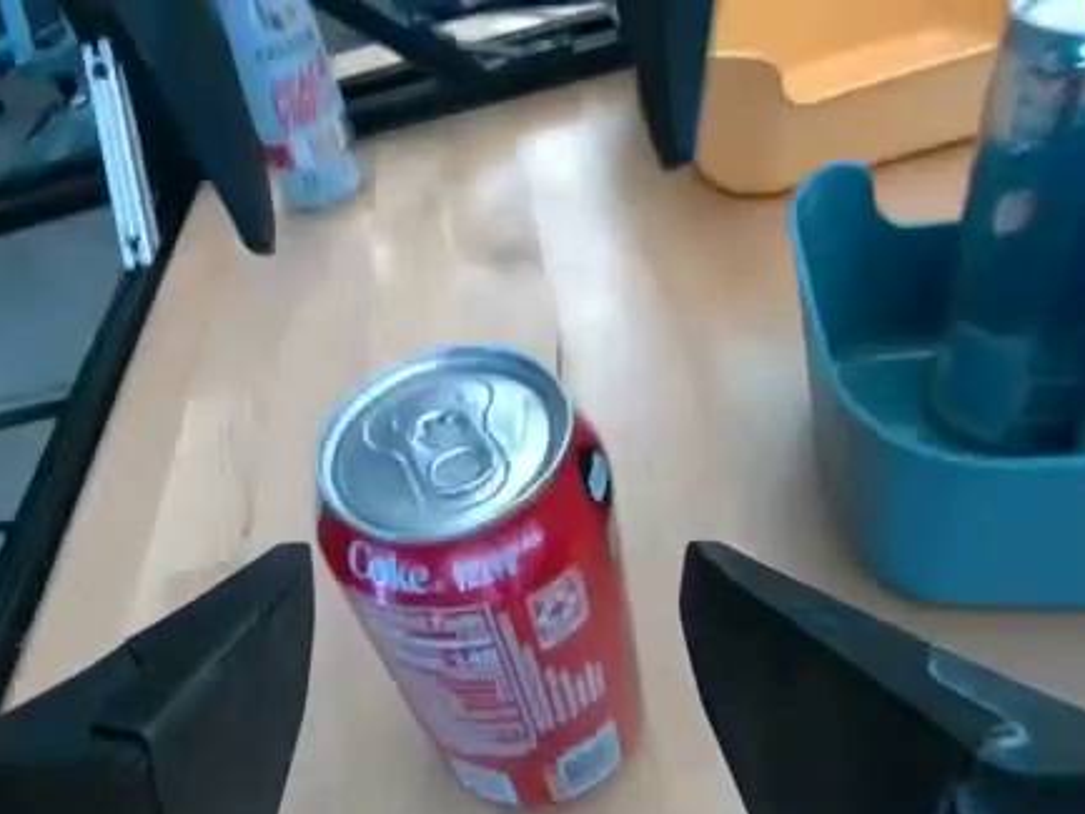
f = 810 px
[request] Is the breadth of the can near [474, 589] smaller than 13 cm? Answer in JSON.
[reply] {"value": true}
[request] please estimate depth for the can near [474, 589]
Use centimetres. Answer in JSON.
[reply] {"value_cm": 15.3}
